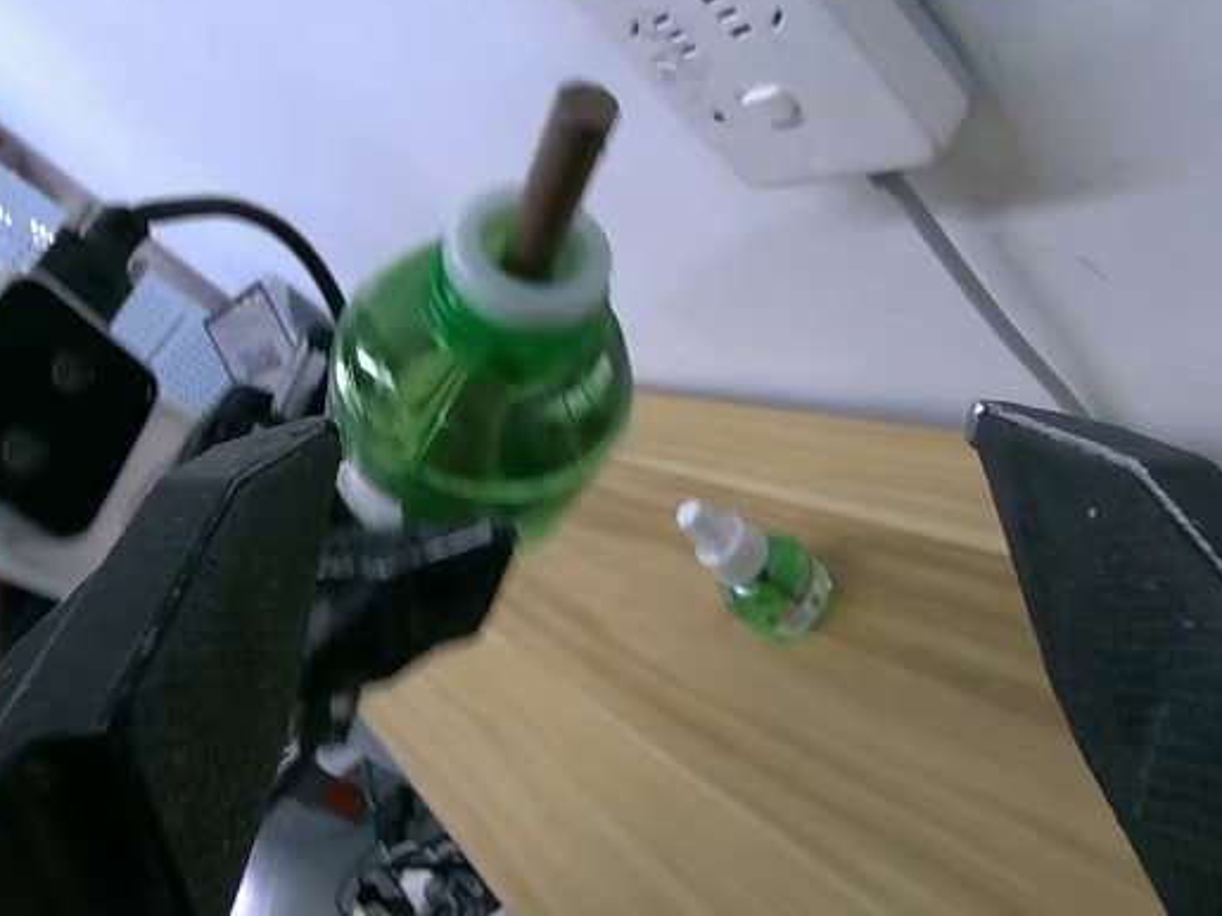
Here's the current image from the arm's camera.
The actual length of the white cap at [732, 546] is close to 0.045 m.
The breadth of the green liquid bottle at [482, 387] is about 0.042 m.
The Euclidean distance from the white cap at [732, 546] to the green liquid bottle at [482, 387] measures 0.305 m.
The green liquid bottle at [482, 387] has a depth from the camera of 0.123 m.
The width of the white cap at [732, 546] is 0.026 m.
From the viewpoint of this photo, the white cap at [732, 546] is 0.405 m away.
